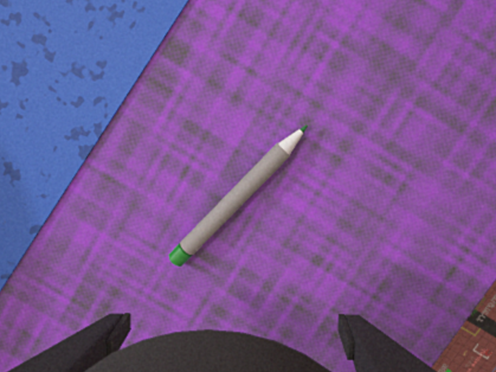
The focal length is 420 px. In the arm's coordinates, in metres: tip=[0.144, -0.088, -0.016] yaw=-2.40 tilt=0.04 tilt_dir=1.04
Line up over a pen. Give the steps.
Pen: at (234, 199)
Spot straight below the gripper: (250, 247)
Offset right in the image ≈ -0.007 m
Offset up in the image ≈ 0.028 m
Image right, in the arm's axes = (cos(yaw), sin(yaw)) = (cos(-2.40), sin(-2.40)) = (-0.737, -0.675)
Image up, in the arm's axes = (-sin(yaw), cos(yaw)) = (0.675, -0.737)
Move = offset right * image right + offset up * image up = -0.007 * (-0.737, -0.675) + 0.028 * (0.675, -0.737) = (0.024, -0.016) m
Goal = tip + move = (0.144, -0.088) + (0.024, -0.016) = (0.168, -0.104) m
Length of the move = sqrt(0.024^2 + (-0.016)^2) = 0.029 m
Lined up before moving (within 0.02 m)? 0.029 >= 0.02, so no
